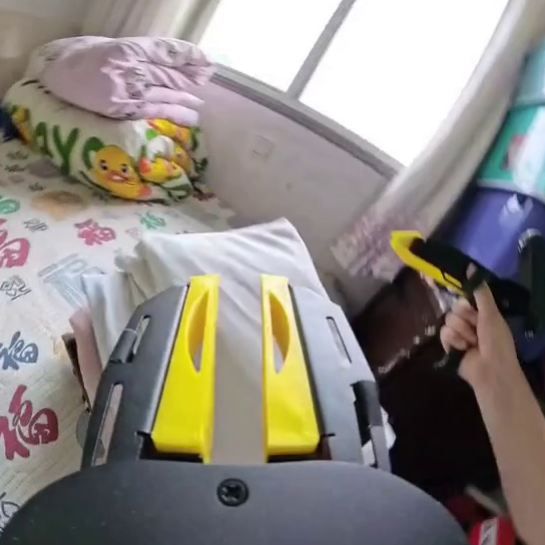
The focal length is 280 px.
**Let me know the depth of point (403, 396). Answer in metres.**
It's roughly 0.75 m from the lens.

**I'd like the distance from the camera to point (283, 142). Answer in metres.**
About 1.23 m.

**What's the distance from my viewpoint to point (345, 199)? Answer in metres.**
Around 1.24 m.

**Can you tell if point (264, 198) is more than 1.9 m away from the camera? Reply YES or NO.**
NO

**depth of point (148, 250)
Answer in metres.**
0.38 m, roughly.

